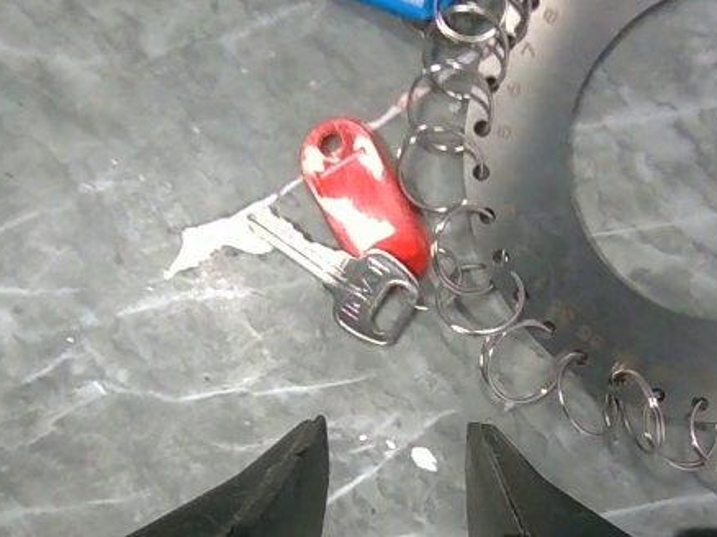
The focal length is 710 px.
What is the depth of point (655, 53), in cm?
18.4
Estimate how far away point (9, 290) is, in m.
0.21
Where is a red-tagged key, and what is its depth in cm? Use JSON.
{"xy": [347, 172], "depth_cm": 19.0}
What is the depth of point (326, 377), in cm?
20.2
